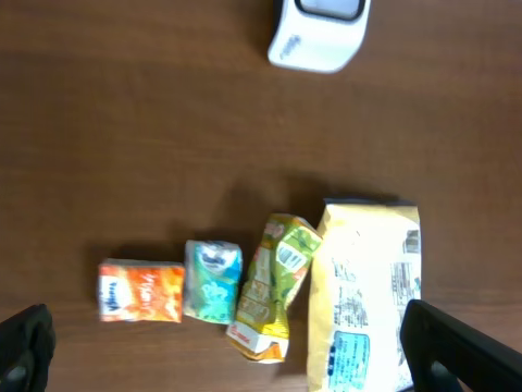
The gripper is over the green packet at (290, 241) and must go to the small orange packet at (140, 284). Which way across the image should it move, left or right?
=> Left
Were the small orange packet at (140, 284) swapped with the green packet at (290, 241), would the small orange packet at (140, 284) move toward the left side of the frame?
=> No
